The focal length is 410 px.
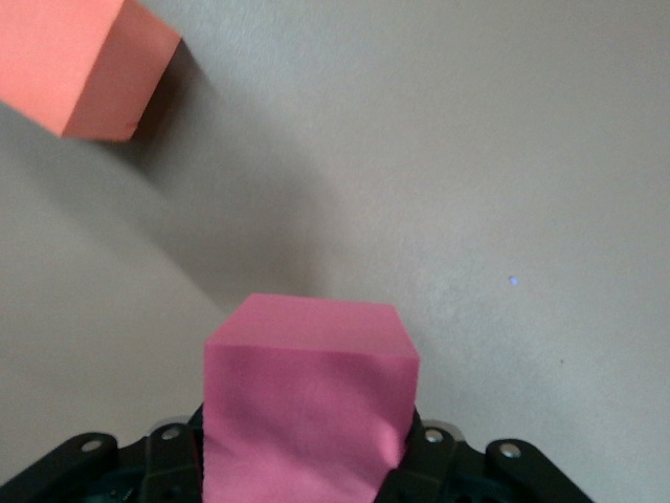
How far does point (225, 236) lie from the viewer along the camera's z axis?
9.21 inches

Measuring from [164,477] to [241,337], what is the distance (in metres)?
0.038

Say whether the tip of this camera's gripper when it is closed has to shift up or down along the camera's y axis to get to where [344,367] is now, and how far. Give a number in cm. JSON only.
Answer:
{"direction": "up", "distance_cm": 3.2}

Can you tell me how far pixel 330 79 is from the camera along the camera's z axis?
0.216 meters

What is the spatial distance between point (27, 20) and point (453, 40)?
0.190 meters

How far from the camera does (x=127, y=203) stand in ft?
0.749

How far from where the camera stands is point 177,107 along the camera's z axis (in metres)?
0.217

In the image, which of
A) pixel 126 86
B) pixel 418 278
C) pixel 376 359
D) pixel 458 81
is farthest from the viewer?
pixel 418 278

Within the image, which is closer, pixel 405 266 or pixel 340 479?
pixel 340 479

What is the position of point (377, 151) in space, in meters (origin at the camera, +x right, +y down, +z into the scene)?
(0.022, -0.058, 0.225)

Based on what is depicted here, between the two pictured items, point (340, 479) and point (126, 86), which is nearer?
point (340, 479)

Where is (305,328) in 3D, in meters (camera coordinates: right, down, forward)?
(-0.010, 0.023, 0.128)

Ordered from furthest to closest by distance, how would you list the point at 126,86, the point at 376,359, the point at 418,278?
the point at 418,278
the point at 126,86
the point at 376,359

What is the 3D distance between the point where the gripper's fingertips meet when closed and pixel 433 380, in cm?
12.0

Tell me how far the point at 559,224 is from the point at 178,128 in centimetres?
22.4

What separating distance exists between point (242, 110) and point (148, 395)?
18.5 centimetres

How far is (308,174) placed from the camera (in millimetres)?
227

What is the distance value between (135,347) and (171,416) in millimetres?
52

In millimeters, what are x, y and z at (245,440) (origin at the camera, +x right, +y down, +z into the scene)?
(-26, 51, 112)

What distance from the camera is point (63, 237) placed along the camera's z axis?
232 mm

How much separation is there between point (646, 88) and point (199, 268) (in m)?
0.270

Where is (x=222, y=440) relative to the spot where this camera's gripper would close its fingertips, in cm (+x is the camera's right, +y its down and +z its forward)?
(-2.2, -1.1, -5.2)

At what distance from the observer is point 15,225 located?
0.753ft

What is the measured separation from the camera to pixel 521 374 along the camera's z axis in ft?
0.851

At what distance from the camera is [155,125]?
21.9 centimetres

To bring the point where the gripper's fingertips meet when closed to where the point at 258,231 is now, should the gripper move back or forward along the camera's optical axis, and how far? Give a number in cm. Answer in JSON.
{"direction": "forward", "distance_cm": 7.0}

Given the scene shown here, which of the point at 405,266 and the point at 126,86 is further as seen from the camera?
the point at 405,266
